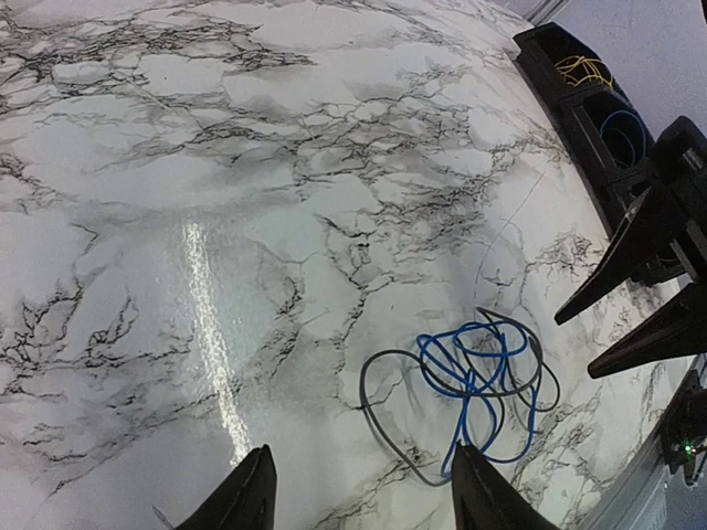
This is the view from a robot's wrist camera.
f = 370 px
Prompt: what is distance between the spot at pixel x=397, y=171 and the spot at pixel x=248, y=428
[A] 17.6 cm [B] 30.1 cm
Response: A

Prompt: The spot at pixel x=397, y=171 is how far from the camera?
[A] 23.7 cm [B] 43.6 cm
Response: A

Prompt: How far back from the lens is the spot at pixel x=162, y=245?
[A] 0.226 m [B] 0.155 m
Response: B

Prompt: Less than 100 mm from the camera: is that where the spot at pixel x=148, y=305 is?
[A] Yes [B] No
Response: B

